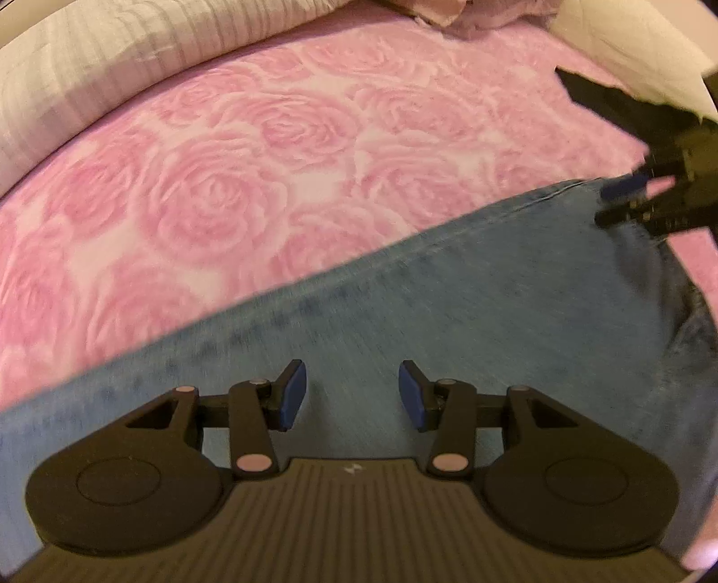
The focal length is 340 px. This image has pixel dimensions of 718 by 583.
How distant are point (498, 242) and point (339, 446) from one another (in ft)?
0.593

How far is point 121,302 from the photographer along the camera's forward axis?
18.7 centimetres

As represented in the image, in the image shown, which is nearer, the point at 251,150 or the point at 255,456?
the point at 255,456

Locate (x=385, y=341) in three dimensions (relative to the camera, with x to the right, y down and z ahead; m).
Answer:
(0.018, 0.030, 0.195)

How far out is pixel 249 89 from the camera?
0.287m

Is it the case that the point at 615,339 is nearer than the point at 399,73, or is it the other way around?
the point at 615,339

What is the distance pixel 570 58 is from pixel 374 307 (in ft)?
2.326

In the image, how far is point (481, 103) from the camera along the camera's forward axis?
1.044ft

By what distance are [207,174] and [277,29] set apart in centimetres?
25.6

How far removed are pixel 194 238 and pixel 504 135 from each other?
31.2 centimetres

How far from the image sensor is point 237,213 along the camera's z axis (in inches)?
8.85

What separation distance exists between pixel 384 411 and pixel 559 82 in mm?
564

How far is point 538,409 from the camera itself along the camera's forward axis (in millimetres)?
80

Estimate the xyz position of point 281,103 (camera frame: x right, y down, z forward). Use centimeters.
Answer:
(-7.2, -18.2, 28.1)

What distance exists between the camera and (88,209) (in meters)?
0.213

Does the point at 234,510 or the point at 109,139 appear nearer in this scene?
the point at 234,510

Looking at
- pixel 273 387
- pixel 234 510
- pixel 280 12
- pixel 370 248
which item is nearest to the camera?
pixel 234 510

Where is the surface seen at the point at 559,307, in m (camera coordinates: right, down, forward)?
(0.152, 0.012, 0.213)

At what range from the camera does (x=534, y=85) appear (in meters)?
0.365

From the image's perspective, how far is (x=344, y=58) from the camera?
32.7 cm

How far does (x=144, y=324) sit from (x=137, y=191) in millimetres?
121

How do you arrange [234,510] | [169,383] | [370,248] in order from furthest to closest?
1. [370,248]
2. [169,383]
3. [234,510]

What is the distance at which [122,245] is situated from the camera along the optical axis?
204mm
